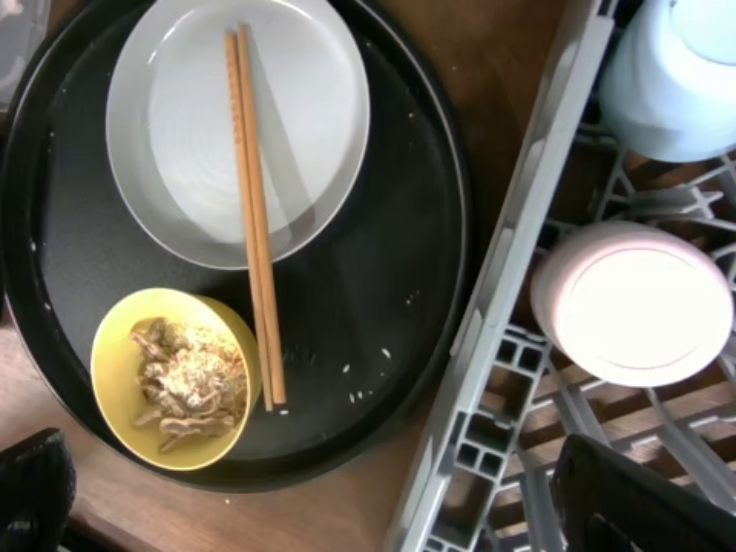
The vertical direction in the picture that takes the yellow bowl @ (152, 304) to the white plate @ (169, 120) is up.
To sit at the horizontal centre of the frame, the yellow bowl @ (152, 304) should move right.
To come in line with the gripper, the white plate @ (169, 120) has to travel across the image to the right.
